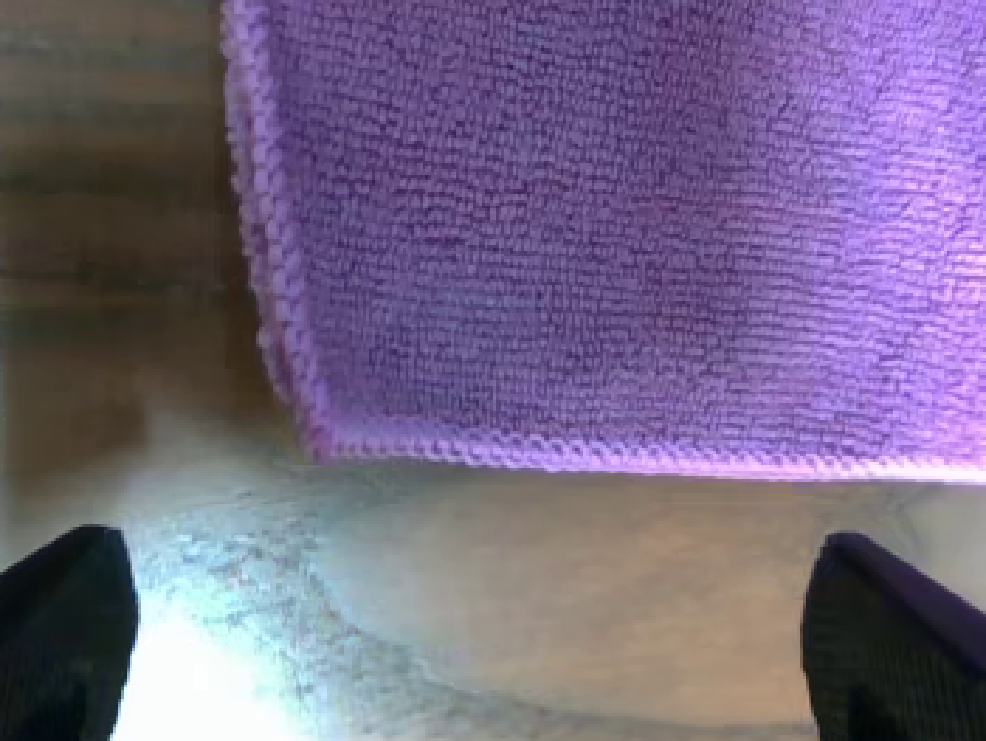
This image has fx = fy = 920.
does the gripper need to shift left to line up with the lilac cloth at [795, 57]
nope
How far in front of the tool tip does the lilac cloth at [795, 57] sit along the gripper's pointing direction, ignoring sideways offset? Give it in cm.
around 5.8 cm
